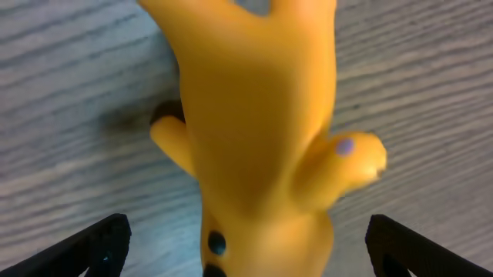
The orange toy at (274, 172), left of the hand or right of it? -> Right, that's it.
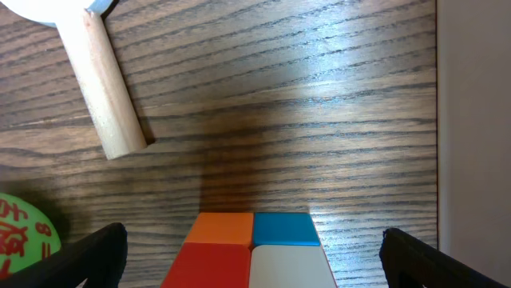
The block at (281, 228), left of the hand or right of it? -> Right, that's it.
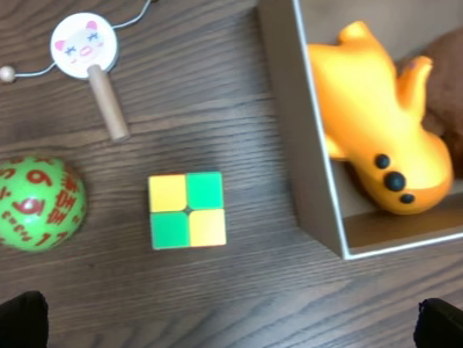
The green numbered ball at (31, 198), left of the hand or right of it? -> Left, that's it.
